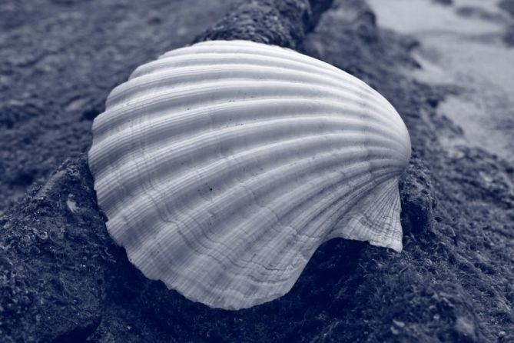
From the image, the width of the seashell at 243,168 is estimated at 105 millimeters.
